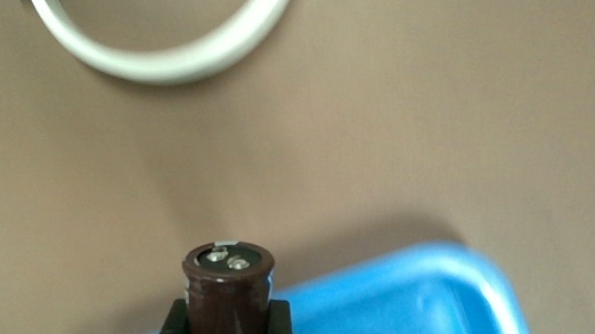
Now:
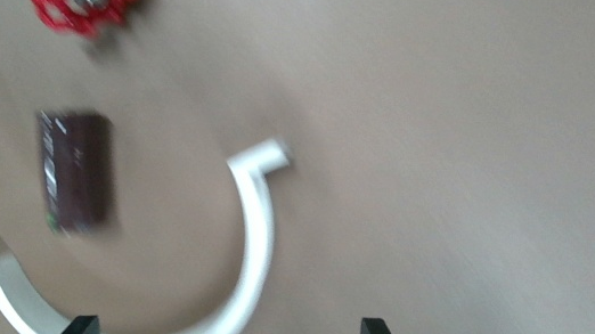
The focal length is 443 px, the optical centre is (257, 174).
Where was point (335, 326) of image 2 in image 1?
[349, 59]
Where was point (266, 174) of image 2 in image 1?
out of view
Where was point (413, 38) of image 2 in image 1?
out of view
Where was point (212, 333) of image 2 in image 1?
[231, 30]
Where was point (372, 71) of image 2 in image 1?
out of view
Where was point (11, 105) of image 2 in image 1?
out of view
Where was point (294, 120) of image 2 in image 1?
out of view
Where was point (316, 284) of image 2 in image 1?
[336, 13]
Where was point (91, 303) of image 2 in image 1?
[113, 23]
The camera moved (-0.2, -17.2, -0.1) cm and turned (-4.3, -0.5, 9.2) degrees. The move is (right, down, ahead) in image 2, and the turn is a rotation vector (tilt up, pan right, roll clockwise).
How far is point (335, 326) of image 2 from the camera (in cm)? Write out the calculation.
Match in image 1: (349, 59)
Lens distortion: small
With the camera's turn undone = (349, 59) rotated by (4.3, 0.5, -9.2) degrees = (332, 9)
Disparity in y = 9 - 326 = -317 px
Pixels from centre = 9 - 174 = -165 px
Depth = (focal length * move down - pixels from centre * move ahead) / disparity = (443 * (-17.2) - (-165) * (-0.1)) / (-317) = (-7619.6 - 16.5) / (-317) = -7636.1 / (-317) = 24.1 cm
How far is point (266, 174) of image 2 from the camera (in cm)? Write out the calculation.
Match in image 1: out of view, so can't triangulate
Depth ≈ 23.1 cm
